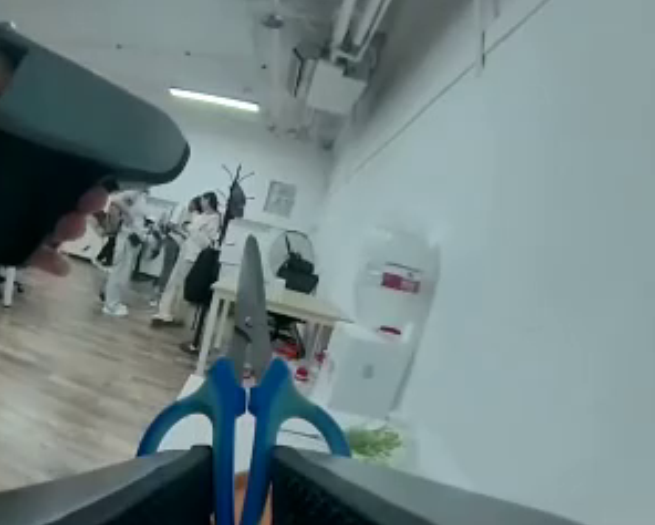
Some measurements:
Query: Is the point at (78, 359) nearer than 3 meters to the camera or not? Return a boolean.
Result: True
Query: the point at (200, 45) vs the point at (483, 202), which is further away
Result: The point at (200, 45).
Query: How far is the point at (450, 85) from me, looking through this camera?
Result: Roughly 1.72 meters.
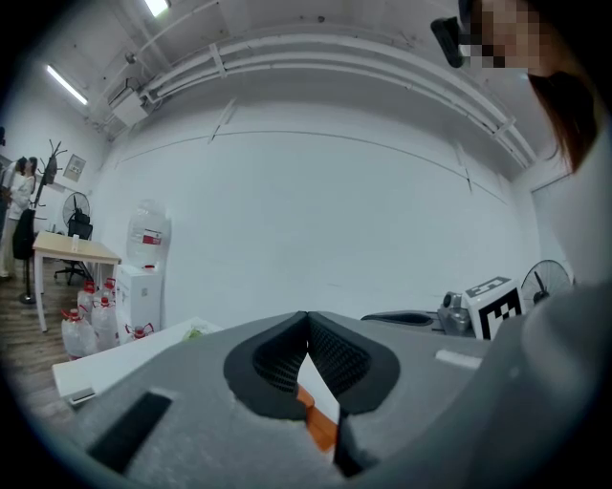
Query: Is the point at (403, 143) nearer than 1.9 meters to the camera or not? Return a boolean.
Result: True
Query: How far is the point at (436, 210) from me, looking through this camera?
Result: Roughly 0.87 meters.
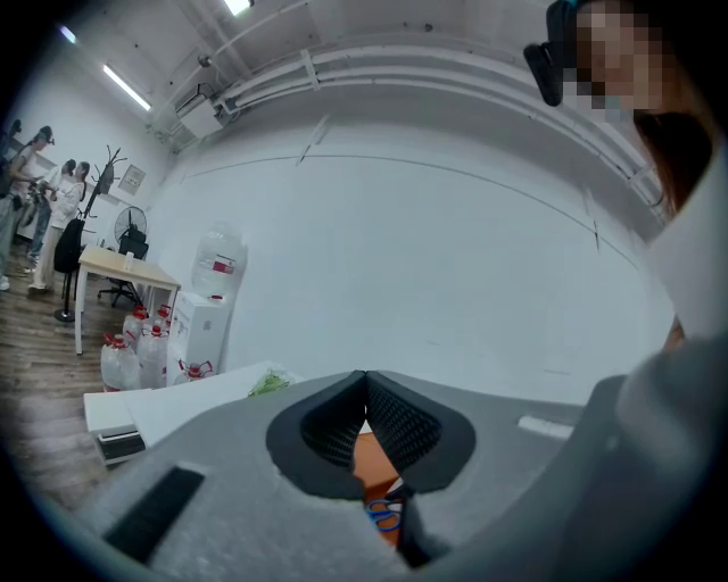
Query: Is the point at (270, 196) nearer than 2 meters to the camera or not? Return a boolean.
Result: True
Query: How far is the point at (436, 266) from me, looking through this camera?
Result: Roughly 0.86 meters.
